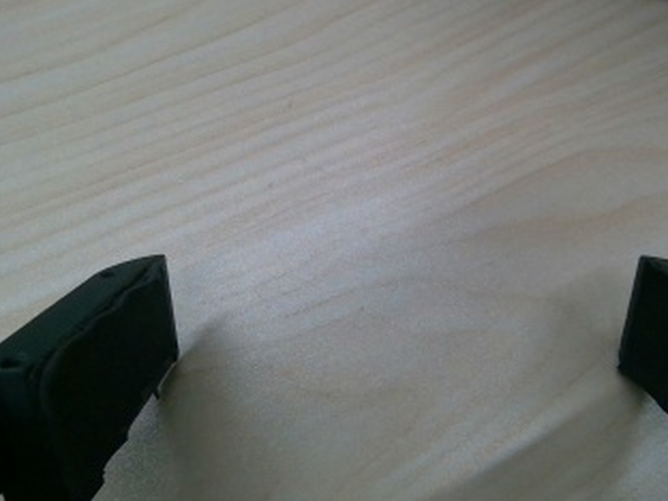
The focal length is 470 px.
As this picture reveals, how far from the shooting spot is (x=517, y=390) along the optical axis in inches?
3.67

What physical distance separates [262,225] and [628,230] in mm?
88

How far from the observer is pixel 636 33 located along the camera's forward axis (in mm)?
137

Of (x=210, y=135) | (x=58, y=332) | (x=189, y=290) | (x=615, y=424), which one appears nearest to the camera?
(x=58, y=332)

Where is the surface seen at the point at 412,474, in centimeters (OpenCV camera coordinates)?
(1.5, 4.3, 8.8)

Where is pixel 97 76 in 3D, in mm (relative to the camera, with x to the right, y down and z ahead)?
(-71, -53, 143)

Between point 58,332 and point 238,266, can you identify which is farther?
point 238,266

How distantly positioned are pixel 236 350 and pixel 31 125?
0.307 feet

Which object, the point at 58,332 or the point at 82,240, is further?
the point at 82,240

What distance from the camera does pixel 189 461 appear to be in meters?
0.093

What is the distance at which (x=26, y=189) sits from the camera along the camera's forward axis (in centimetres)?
12.6

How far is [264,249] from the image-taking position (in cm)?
11.3

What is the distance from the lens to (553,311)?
100mm

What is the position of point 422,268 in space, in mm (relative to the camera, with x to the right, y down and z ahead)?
(21, 4, 107)

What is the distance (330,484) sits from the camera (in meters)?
0.089

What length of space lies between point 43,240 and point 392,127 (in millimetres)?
94

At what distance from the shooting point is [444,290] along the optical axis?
0.343 ft

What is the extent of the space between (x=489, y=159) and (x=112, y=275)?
0.301 ft

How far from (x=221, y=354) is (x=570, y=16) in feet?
0.472

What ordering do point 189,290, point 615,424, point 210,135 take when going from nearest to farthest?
point 615,424 → point 189,290 → point 210,135

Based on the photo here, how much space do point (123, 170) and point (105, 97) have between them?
2.9 cm

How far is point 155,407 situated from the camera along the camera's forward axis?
0.098 metres

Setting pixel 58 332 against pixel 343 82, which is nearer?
pixel 58 332
